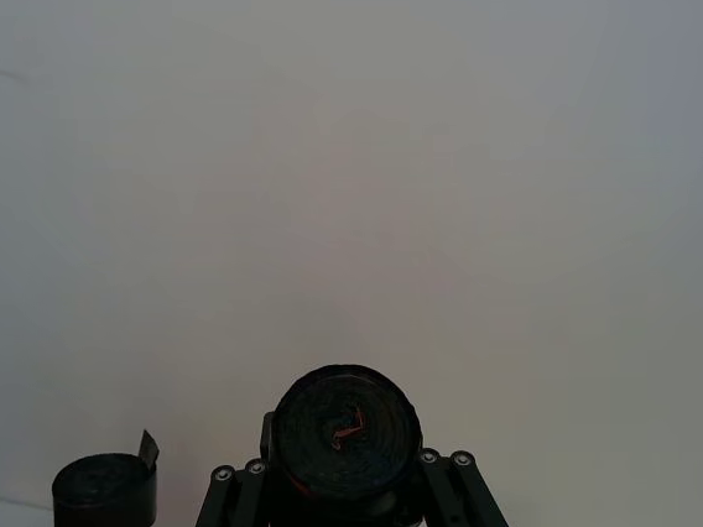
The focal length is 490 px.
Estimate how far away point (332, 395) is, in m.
0.137
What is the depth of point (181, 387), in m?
0.359
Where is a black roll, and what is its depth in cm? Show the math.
Pixel: (103, 492)
Edges: (55, 512), (155, 512)
Size in pixels = 155 - 55 = 100 px
True size: about 4.7 cm
Depth = focal length * true size / size in pixels = 490 * 4.7 / 100 = 23.0 cm
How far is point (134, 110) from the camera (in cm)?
29.9
